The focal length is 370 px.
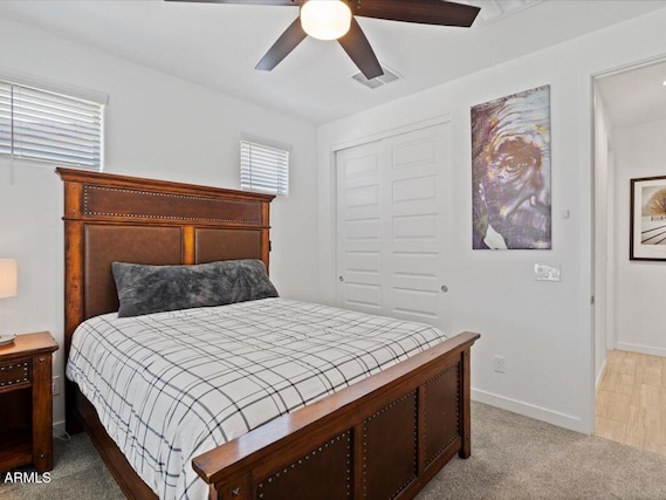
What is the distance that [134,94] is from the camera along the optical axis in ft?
9.60

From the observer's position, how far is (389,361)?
1.73 metres

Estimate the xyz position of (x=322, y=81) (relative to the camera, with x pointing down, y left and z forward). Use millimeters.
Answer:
(-1484, 90, 3217)

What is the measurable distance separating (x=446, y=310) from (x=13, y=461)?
3078 mm

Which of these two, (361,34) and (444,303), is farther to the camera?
(444,303)

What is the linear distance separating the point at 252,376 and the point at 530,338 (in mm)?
2294

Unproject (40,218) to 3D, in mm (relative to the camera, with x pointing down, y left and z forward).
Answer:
(-212, 1958, 2488)

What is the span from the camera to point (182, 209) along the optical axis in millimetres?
3102

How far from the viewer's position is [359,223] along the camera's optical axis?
157 inches

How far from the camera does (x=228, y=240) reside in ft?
11.2

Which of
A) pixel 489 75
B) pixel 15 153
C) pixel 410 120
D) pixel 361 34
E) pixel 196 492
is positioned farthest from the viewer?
pixel 410 120

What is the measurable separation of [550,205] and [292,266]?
101 inches

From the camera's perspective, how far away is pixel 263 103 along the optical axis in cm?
374

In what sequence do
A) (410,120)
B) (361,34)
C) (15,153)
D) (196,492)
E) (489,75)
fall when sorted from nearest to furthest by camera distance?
(196,492), (361,34), (15,153), (489,75), (410,120)

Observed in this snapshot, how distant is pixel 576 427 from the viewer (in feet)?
8.18

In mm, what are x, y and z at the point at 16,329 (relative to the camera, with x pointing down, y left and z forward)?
(513, 2035, 2398)

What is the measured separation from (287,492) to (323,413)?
25 cm

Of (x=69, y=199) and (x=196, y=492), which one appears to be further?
(x=69, y=199)

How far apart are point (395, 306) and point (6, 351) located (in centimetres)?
292

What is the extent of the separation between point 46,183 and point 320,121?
269 centimetres

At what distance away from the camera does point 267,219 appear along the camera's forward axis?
3763mm

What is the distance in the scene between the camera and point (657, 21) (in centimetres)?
220

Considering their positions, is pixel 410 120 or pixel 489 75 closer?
pixel 489 75
